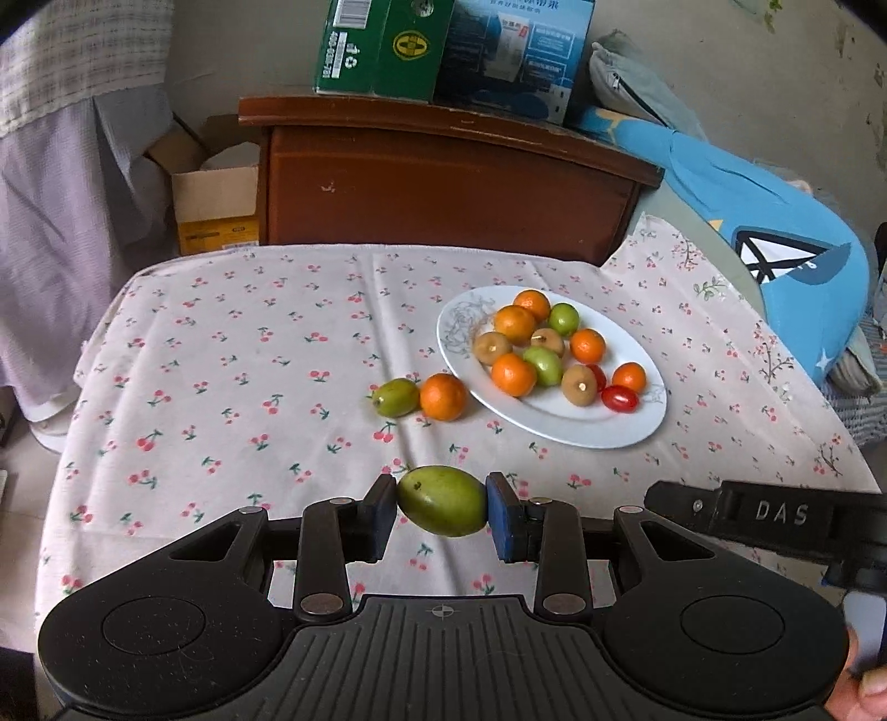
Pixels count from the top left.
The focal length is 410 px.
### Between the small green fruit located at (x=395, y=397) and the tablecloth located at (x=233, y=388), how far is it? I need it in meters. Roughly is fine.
0.11 meters

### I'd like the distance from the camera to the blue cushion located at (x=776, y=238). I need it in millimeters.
294 millimeters

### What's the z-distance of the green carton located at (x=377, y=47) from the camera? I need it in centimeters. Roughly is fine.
28 centimeters

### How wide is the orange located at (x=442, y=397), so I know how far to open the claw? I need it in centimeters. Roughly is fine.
3 centimeters

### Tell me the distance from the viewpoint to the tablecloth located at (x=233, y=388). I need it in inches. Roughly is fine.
10 inches

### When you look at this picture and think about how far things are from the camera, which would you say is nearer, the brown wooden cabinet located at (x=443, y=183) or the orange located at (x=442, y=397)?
the orange

